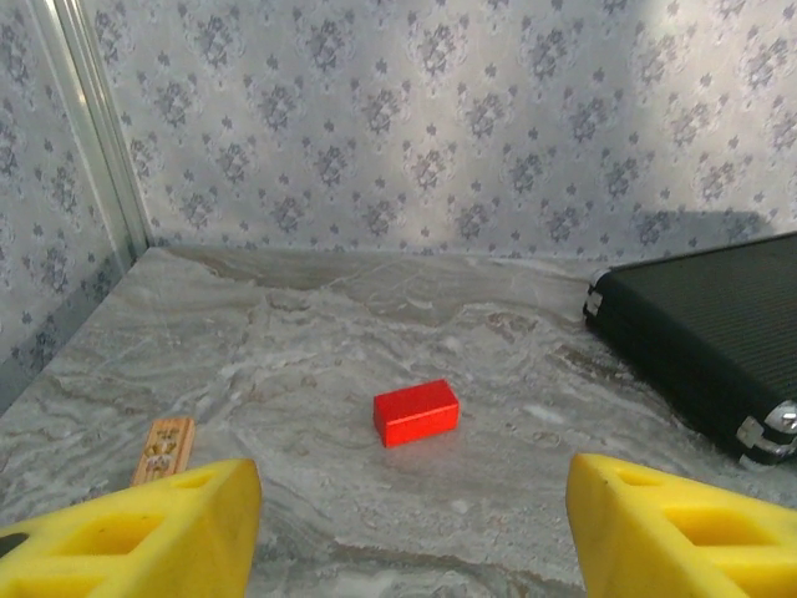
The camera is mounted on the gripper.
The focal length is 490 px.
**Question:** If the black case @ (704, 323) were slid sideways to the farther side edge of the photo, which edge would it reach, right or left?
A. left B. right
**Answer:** A.

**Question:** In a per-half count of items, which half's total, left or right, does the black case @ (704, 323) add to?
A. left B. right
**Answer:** B.

